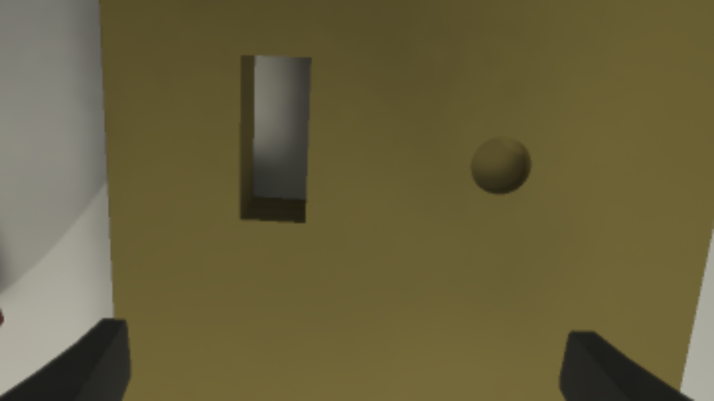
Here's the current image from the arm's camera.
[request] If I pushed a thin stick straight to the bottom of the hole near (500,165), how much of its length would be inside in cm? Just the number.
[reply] 0.6
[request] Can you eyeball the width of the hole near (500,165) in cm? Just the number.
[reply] 1.7
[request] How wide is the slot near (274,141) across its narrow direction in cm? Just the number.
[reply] 2.0
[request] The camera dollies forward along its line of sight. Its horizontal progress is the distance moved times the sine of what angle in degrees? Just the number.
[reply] 16
